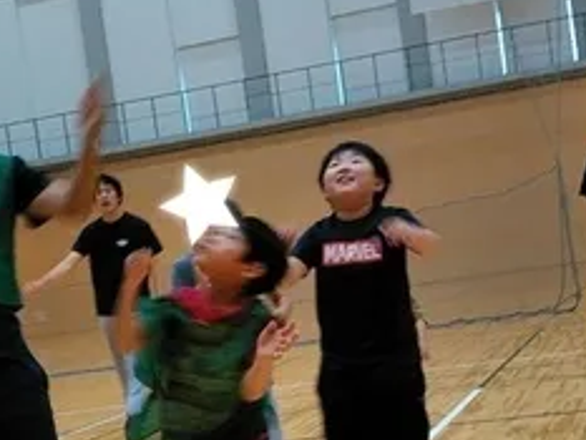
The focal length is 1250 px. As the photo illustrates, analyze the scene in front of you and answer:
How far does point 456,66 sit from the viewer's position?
79.6 feet

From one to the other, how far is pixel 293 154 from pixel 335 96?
1.50 meters

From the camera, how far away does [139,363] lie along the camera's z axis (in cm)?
351

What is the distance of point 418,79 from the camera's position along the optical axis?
24.4m

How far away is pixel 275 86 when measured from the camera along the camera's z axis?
25.3 metres

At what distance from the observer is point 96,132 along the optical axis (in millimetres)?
3273

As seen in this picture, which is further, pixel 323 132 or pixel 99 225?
pixel 323 132

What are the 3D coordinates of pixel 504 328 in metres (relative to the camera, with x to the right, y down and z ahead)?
(2.64, 1.36, 15.59)

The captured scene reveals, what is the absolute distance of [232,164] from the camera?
81.0ft

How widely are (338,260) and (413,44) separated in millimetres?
20736

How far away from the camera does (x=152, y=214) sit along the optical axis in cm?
2567

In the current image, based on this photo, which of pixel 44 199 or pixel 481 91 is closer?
pixel 44 199

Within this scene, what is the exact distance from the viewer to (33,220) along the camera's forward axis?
361cm

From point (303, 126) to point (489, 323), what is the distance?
8467 millimetres

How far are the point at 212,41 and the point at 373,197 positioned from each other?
71.9ft

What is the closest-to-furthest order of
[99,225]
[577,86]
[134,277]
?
[134,277], [99,225], [577,86]

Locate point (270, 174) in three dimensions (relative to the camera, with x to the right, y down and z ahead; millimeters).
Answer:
(-447, -869, 24493)

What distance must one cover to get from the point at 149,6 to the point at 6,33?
3.36 meters

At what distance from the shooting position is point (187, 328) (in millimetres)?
3530

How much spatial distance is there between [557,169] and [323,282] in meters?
18.8

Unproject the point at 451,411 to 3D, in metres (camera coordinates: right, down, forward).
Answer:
(1.08, 1.30, 8.41)

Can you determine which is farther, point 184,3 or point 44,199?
point 184,3

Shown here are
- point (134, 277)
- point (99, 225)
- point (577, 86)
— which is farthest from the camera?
point (577, 86)
